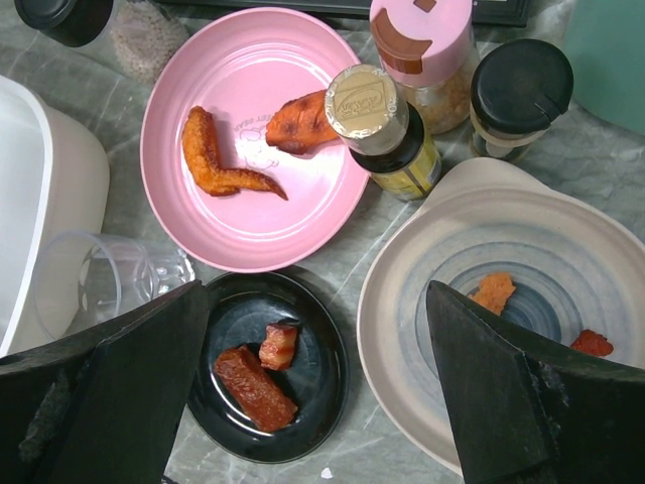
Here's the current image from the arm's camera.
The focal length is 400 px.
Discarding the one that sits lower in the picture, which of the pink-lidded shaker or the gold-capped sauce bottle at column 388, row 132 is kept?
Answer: the pink-lidded shaker
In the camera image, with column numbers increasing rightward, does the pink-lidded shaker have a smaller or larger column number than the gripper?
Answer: larger
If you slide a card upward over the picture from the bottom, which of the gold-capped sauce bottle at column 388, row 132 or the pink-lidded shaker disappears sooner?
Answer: the gold-capped sauce bottle
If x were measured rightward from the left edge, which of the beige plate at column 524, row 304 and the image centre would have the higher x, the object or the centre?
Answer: the object
